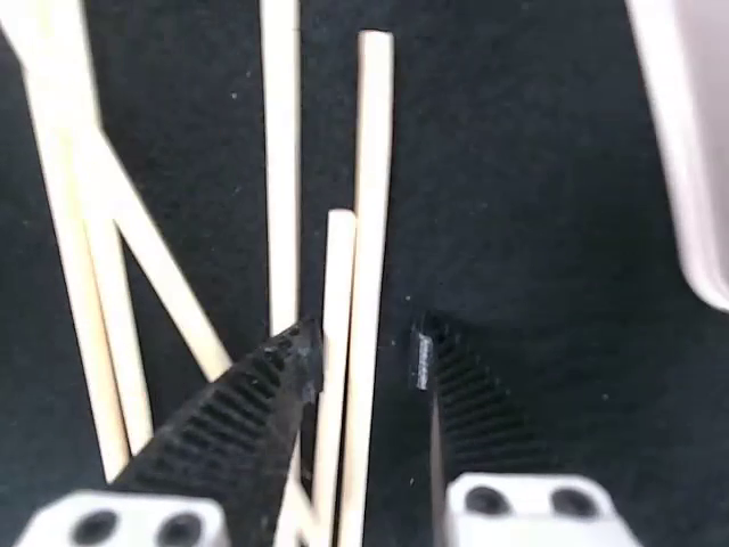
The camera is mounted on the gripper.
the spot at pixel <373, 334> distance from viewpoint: 4.9 in
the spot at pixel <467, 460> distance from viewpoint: 3.5 in
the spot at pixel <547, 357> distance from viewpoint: 5.0 in
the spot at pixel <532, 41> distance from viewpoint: 4.1 in
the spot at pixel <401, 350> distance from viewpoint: 5.0 in
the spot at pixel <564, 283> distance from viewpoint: 4.8 in
